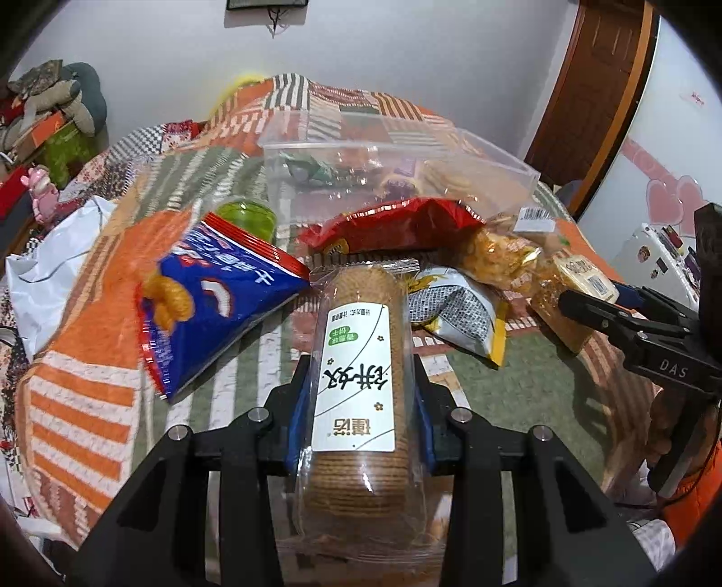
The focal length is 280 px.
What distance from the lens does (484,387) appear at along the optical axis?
0.428 feet

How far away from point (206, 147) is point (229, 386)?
0.319 metres

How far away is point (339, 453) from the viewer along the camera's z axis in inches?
2.83

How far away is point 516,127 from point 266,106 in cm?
208.0

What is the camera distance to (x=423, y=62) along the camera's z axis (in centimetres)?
118.6

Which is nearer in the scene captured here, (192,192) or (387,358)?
(387,358)

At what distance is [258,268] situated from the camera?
14.4 cm

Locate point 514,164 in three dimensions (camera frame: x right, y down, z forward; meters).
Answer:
(0.161, -0.134, 0.239)

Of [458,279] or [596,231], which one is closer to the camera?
[458,279]

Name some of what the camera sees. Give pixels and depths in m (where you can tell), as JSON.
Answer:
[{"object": "blue chip bag", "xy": [208, 298], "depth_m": 0.117}, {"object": "red bag", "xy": [393, 226], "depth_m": 0.154}, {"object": "clear plastic box", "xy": [397, 158]}, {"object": "white plastic bag", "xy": [50, 262]}, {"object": "yellow-white bag", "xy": [460, 316], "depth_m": 0.146}, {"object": "green lid", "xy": [246, 217], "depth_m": 0.180}]

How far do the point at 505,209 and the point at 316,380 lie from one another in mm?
249

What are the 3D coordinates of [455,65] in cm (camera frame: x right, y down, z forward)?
(58.4, -139.8, 122.0)

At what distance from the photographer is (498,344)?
14.2 centimetres

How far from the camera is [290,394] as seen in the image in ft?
0.294

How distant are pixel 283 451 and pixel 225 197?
0.244 meters

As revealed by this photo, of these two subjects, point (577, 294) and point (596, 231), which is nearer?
point (577, 294)

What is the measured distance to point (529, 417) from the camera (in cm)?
11.8

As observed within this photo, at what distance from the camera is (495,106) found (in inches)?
59.30
